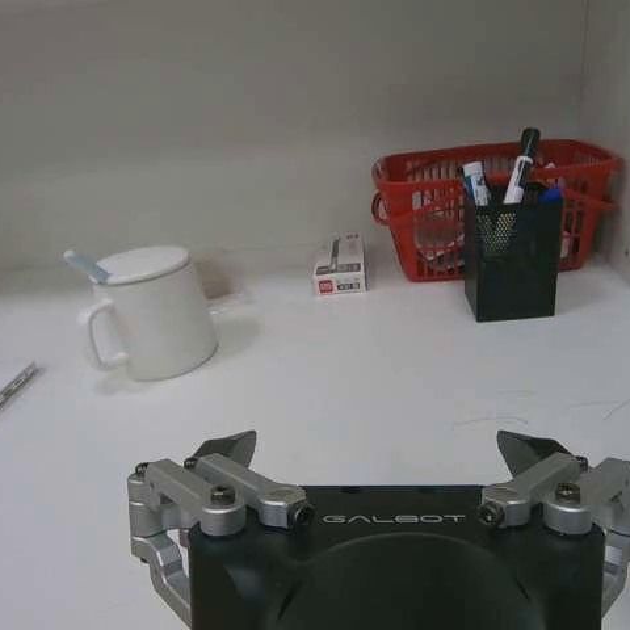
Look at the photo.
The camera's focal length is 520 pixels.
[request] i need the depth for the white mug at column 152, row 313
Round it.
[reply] 0.43 m
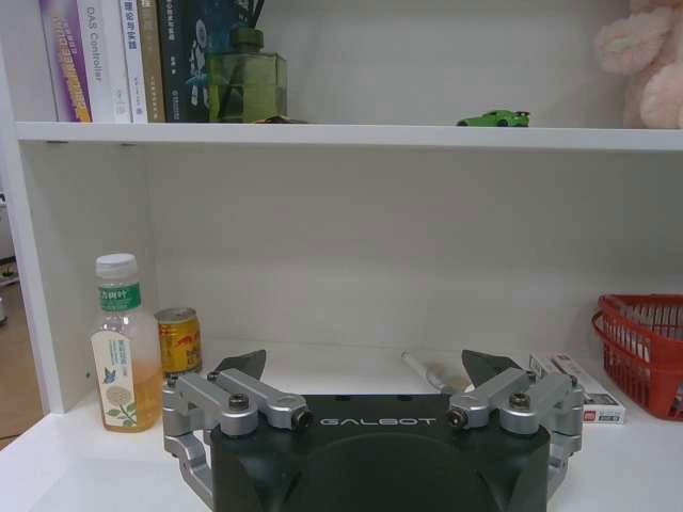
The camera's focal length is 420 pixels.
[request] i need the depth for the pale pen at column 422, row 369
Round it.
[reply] 0.62 m
